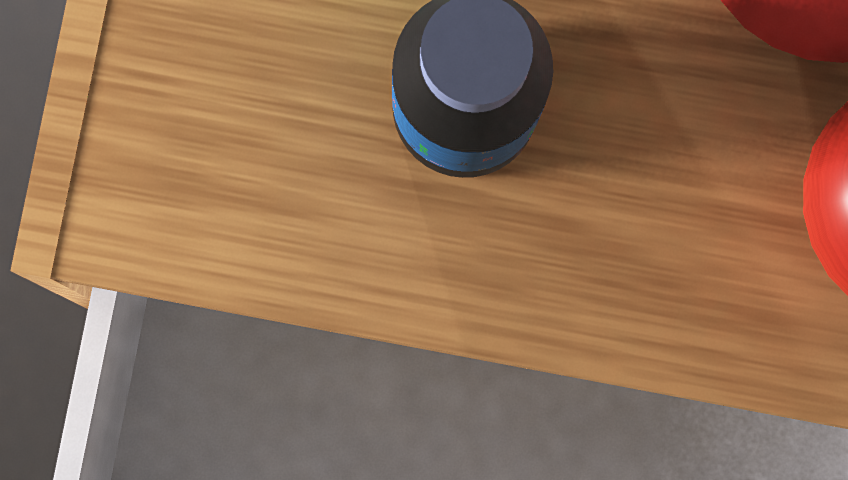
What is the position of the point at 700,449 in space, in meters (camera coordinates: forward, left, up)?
(0.771, -0.099, -0.075)

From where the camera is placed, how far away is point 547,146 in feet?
2.19

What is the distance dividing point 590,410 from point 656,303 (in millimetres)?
117

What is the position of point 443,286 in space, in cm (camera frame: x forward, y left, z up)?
(66.2, -0.6, -1.4)

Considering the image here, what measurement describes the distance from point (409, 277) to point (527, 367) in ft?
0.15

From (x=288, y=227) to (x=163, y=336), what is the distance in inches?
4.98

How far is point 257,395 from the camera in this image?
2.529ft

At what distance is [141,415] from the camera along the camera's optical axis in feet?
2.52

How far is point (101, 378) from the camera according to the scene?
696mm

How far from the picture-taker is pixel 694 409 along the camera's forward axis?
773mm

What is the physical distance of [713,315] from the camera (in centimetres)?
66.3

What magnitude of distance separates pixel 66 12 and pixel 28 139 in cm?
60.6

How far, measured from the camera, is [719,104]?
2.196ft

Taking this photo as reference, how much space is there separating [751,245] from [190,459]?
22.4cm

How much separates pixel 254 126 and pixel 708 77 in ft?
0.46

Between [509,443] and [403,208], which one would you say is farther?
[509,443]

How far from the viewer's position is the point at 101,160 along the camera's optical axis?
665 mm

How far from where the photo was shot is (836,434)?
77.2 cm

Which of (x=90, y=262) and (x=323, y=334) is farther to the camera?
(x=323, y=334)

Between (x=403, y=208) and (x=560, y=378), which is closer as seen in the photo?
(x=403, y=208)

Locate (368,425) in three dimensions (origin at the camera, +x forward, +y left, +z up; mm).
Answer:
(770, 20, -66)
